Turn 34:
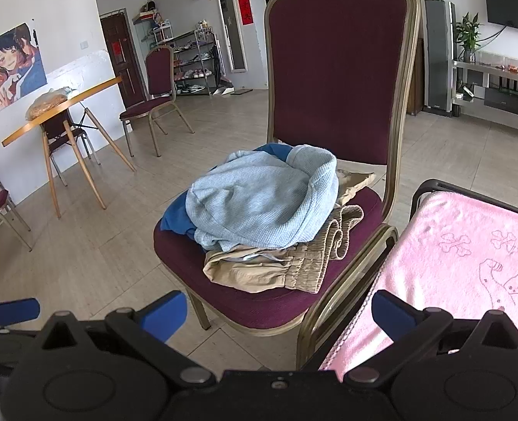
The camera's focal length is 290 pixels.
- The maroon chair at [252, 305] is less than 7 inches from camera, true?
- nope
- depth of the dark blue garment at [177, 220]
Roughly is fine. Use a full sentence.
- The dark blue garment at [177, 220] sits 19 inches from the camera.
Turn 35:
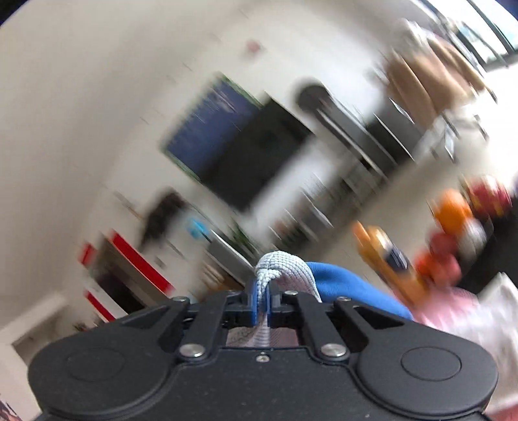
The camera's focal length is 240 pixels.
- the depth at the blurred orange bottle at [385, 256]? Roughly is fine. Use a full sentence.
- From the viewpoint of this photo, the blurred orange bottle at [385, 256] is 21 inches away.
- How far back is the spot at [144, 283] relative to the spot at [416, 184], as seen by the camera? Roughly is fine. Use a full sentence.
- Measured from the camera, the spot at [144, 283] sits behind the spot at [416, 184] by 51 inches.
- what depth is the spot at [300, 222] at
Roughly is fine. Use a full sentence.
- From the lens, the spot at [300, 222] is about 96 inches away.
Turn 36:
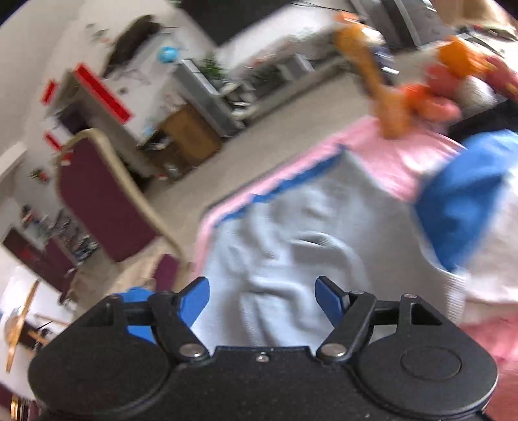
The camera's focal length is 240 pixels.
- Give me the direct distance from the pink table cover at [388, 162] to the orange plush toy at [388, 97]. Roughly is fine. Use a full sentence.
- The distance of the pink table cover at [388, 162] from the orange plush toy at [388, 97] is about 5 inches.
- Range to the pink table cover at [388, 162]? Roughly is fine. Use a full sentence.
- Along the camera's viewing axis, the pink table cover at [388, 162] is 17 inches out.
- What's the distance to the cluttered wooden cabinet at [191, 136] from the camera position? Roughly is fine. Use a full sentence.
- The cluttered wooden cabinet at [191, 136] sits 87 inches from the camera.
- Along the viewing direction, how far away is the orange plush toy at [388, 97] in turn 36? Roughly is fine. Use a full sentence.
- Relative to the camera, the orange plush toy at [388, 97] in turn 36 sits at a depth of 16 inches.
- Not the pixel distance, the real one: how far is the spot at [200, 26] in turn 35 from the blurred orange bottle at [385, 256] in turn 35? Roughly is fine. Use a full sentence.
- From the spot at [200, 26] in turn 35 to the blurred orange bottle at [385, 256] in turn 35 it is 112 inches.
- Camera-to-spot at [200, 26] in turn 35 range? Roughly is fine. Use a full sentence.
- The distance from the camera to the spot at [200, 26] in turn 35 is 76 inches.
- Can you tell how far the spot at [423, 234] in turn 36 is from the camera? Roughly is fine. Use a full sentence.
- The camera sees the spot at [423, 234] in turn 36 at a depth of 11 inches.
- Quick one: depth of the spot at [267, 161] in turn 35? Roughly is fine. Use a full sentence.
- The estimated depth of the spot at [267, 161] in turn 35 from the camera is 96 inches.
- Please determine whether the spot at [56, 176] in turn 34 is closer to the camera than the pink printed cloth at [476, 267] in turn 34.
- nope
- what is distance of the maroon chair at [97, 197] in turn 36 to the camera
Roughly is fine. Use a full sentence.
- The camera sees the maroon chair at [97, 197] in turn 36 at a depth of 25 inches.
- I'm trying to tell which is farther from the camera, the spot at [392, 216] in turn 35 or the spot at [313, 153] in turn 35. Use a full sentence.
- Ranking the spot at [392, 216] in turn 35 and the spot at [313, 153] in turn 35 by depth, the farther comes out as the spot at [313, 153] in turn 35.
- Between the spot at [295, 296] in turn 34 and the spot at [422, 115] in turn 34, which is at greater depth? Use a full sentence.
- Of the spot at [295, 296] in turn 34 and the spot at [422, 115] in turn 34, the camera is farther from the spot at [422, 115] in turn 34.
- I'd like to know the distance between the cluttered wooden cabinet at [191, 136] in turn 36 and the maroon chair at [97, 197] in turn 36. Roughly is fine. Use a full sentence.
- As the crow flies, the cluttered wooden cabinet at [191, 136] in turn 36 to the maroon chair at [97, 197] in turn 36 is 69 inches.
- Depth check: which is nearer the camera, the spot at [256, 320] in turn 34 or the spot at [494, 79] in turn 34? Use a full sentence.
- Comparing the spot at [256, 320] in turn 34 with the spot at [494, 79] in turn 34, the nearer to the camera is the spot at [256, 320] in turn 34.
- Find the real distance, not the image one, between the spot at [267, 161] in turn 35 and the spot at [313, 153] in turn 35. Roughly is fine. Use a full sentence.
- The vector from the spot at [267, 161] in turn 35 to the spot at [313, 153] in turn 35 has a length of 19 inches.
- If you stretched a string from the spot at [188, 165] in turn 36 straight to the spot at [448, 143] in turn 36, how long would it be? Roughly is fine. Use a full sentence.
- Measured point to point, the spot at [188, 165] in turn 36 and the spot at [448, 143] in turn 36 are 97 inches apart.
